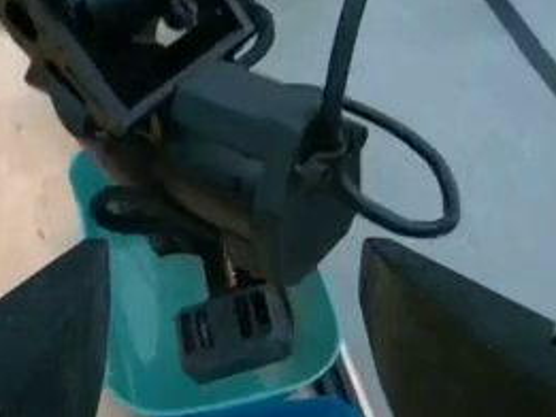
The range from the camera to pixel (x=152, y=345) is 19.0 inches.
Of pixel (x=139, y=32) and pixel (x=484, y=167), the camera is closer to pixel (x=139, y=32).
The camera is separated from pixel (x=297, y=209) by 9.8 inches.
Measured from the camera, pixel (x=537, y=175) is 68.2 inches away.
